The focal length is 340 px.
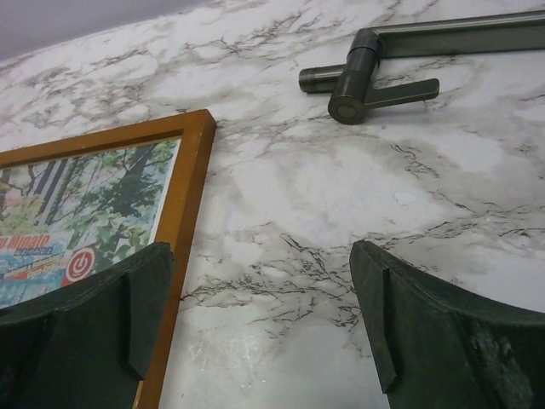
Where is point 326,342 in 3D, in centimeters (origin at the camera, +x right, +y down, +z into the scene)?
(3.0, 7.8, 19.2)

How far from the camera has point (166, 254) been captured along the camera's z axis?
0.143 m

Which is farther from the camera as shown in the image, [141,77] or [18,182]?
[141,77]

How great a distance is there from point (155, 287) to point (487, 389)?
110mm

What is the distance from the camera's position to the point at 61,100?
1.469ft

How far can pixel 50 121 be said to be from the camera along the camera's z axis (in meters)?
0.428

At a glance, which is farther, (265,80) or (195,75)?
(195,75)

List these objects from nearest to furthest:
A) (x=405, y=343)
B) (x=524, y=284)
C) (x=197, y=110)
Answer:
(x=405, y=343) → (x=524, y=284) → (x=197, y=110)

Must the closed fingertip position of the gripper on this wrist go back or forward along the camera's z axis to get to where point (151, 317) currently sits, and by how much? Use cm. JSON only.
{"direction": "back", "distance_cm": 2.5}

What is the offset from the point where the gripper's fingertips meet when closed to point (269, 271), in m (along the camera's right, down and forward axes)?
(0.003, 0.024, 0.077)

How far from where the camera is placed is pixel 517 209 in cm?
19.5

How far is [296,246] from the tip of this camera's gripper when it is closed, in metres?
0.082

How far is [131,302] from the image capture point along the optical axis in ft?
0.353

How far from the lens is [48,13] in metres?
0.515

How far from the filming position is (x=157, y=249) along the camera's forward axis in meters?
0.134

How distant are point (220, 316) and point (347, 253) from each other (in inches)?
3.67

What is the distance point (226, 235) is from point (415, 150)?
5.90 inches

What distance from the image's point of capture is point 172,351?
8.63 inches

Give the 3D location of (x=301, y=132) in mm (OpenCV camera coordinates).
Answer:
(22, -61, 279)

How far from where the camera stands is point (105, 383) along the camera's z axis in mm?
91

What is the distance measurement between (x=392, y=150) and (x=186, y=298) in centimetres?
18.2

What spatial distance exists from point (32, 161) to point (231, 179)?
248mm

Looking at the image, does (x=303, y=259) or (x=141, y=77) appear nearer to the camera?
(x=303, y=259)

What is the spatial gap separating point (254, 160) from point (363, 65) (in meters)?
0.114

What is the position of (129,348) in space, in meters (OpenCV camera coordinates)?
(-0.046, 0.045, 0.106)

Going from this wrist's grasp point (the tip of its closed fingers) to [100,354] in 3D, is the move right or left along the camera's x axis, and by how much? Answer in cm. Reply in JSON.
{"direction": "left", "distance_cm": 4.1}

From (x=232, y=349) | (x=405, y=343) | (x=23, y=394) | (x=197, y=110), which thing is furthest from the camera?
(x=197, y=110)
